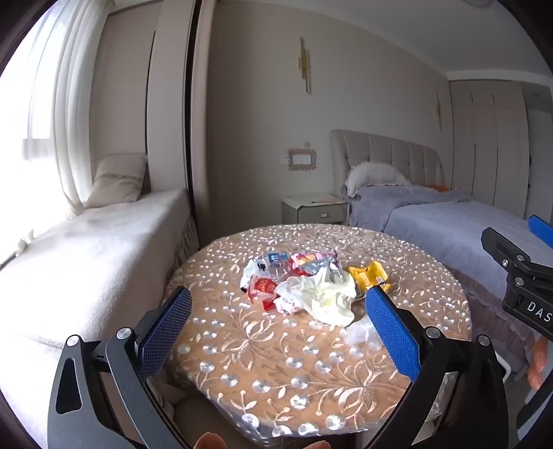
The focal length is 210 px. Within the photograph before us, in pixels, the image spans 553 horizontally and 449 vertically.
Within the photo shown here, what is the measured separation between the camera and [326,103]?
169.6 centimetres

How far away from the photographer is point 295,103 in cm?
162.5

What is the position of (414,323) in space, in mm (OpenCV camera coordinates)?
(58, 39, 71)

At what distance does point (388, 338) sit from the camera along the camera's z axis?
0.255 feet

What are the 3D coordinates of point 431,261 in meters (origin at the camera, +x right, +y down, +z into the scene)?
(0.470, 0.092, 0.524)

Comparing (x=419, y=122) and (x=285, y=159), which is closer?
(x=285, y=159)

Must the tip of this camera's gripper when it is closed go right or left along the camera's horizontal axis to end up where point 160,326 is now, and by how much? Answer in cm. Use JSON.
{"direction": "left", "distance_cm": 4.9}

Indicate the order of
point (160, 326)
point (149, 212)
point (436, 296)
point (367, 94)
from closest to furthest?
point (160, 326)
point (436, 296)
point (149, 212)
point (367, 94)

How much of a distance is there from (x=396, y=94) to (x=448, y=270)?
7.934 feet

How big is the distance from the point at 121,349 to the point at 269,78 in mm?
1965

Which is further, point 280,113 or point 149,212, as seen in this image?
point 280,113

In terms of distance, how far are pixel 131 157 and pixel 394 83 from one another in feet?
9.047

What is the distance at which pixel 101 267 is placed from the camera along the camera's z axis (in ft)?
0.976

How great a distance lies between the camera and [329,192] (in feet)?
6.536

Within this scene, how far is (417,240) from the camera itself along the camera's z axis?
106.9cm

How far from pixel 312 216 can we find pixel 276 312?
50.68 inches

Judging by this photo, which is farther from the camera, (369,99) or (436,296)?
(369,99)

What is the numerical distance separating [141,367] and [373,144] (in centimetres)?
229.1

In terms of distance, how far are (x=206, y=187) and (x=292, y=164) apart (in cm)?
89.7

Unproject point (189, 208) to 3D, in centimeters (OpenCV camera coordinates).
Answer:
(-51.7, -13.4, 117.6)

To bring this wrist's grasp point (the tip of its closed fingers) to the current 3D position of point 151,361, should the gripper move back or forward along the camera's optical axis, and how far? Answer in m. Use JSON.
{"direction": "back", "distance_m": 0.070}

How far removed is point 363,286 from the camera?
1.255 ft

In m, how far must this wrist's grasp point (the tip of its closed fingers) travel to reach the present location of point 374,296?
0.059

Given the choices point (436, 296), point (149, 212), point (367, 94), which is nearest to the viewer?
point (436, 296)

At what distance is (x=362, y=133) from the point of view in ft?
6.038

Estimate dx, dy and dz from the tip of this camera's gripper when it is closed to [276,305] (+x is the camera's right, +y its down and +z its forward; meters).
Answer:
(-0.002, 0.103, 0.250)

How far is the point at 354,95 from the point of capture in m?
1.738
